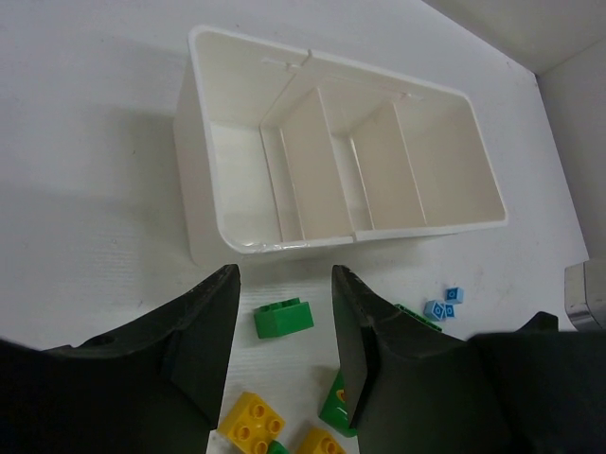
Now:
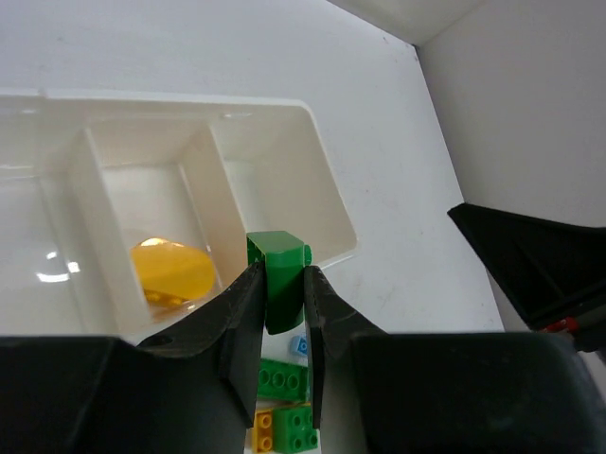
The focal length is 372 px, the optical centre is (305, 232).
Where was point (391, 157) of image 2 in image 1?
[511, 168]
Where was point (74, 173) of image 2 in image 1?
[286, 127]
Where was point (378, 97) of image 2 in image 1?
[501, 114]
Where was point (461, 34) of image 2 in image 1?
[587, 62]
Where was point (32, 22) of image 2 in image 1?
[261, 19]
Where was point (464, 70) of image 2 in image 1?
[587, 97]
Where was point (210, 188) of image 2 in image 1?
[382, 155]
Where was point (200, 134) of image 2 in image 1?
[380, 110]
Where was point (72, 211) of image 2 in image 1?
[279, 157]
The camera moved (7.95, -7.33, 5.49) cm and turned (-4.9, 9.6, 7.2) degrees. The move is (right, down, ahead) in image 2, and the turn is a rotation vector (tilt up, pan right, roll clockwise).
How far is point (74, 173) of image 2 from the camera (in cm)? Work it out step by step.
Same point in image 1: (286, 127)
Lens distortion: small
Corrected for the turn = (286, 127) rotated by (4.9, -9.6, -7.2) degrees = (205, 96)
Parallax in x = 205 − 74 = 131 px
Pixels from centre = 205 − 305 = -100 px
Depth = (focal length × move right − pixels from centre × move ahead) / parallax = (372 × 7.95 − (-100) × 5.49) / 131 = (2957.4 − (-549)) / 131 = 3506.4 / 131 = 26.8 cm
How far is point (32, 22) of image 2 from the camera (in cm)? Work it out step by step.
Same point in image 1: (261, 19)
Lens distortion: small
Corrected for the turn = (261, 19) rotated by (4.9, -9.6, -7.2) degrees = (160, -24)
Parallax in x = 160 − 32 = 128 px
Pixels from centre = 160 − 305 = -145 px
Depth = (focal length × move right − pixels from centre × move ahead) / parallax = (372 × 7.95 − (-145) × 5.49) / 128 = (2957.4 − (-796.05)) / 128 = 3753.45 / 128 = 29.3 cm
